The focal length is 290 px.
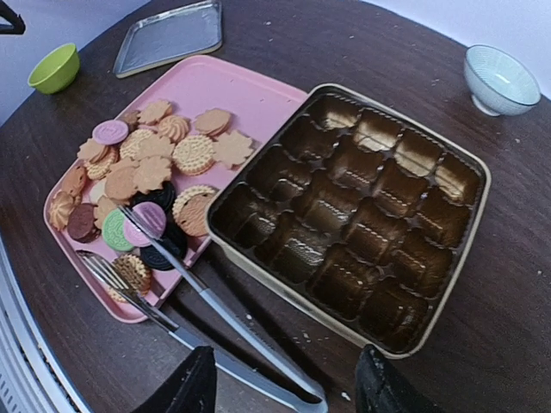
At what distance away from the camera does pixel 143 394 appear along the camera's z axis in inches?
7.97

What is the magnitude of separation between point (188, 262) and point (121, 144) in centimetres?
18.1

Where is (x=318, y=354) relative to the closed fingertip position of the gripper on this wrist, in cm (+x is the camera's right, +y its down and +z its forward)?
(3.0, 6.6, 12.1)

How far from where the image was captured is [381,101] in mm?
321

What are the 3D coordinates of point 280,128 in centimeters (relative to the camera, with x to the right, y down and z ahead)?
(0.0, -6.4, 24.1)

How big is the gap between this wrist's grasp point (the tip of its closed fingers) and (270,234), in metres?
0.122

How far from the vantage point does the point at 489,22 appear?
1.081 feet

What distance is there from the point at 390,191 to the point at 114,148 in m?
0.302

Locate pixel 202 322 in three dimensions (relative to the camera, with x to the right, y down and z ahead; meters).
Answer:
(-0.066, 0.101, 0.231)

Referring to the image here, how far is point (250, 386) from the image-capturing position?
20.4 cm

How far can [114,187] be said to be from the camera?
268mm

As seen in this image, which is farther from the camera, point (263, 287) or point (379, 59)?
point (379, 59)

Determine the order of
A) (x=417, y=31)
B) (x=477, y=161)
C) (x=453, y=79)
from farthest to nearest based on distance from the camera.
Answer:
(x=417, y=31) → (x=453, y=79) → (x=477, y=161)

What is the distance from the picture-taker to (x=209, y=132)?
0.965 ft

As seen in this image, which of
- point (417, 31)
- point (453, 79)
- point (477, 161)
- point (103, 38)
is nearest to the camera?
point (477, 161)

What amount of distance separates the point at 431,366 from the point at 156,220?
275 mm

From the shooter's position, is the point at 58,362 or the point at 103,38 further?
the point at 103,38

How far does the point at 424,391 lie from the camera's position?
0.188 metres

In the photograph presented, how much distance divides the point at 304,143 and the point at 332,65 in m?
0.176

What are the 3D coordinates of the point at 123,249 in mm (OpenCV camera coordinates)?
(-148, 43, 248)

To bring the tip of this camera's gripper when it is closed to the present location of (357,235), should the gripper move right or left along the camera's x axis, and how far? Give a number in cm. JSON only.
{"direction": "right", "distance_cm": 5.4}

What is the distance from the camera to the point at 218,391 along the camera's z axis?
0.666 ft

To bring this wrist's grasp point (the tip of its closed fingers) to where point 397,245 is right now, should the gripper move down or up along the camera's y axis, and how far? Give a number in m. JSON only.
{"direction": "up", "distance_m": 0.025}

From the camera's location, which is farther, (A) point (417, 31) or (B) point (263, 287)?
(A) point (417, 31)

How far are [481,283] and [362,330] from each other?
0.473 ft

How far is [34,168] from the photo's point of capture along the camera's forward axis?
0.331 m

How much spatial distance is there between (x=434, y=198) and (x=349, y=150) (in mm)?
81
